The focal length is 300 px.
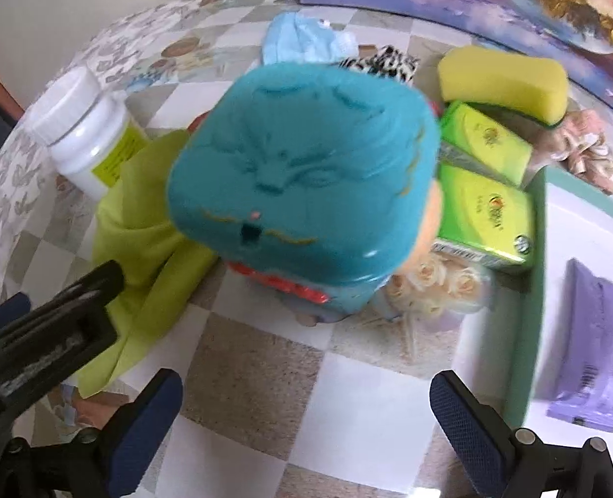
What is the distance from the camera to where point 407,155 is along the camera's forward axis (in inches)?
3.20

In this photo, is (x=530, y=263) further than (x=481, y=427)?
Yes

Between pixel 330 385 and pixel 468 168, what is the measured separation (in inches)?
5.88

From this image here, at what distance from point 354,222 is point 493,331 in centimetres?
12.1

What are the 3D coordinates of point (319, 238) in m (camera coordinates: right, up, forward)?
(0.003, 0.003, 0.076)

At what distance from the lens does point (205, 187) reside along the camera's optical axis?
0.085 metres

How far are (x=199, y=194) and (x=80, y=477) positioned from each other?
8.3 cm

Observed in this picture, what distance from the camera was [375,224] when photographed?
7.6 centimetres

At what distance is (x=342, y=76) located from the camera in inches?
3.77

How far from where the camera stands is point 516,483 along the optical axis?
0.040 m

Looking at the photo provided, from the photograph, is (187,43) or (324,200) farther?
(187,43)

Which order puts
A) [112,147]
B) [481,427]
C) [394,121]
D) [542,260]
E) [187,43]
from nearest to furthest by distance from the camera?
[481,427]
[394,121]
[542,260]
[112,147]
[187,43]

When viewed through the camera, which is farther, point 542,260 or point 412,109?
point 542,260

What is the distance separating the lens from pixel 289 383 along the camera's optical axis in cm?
14.1

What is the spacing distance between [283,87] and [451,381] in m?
0.116

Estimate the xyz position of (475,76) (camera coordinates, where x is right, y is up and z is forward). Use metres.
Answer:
(0.115, 0.122, 0.159)

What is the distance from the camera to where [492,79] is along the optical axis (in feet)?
0.496

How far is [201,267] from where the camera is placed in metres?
0.161

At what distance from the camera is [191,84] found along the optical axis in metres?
0.242

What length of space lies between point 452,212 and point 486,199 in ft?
0.079

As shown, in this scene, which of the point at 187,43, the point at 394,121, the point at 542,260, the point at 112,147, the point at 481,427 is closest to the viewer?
the point at 481,427

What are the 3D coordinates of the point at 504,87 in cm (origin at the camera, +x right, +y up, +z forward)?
(12.9, 11.1, 14.7)
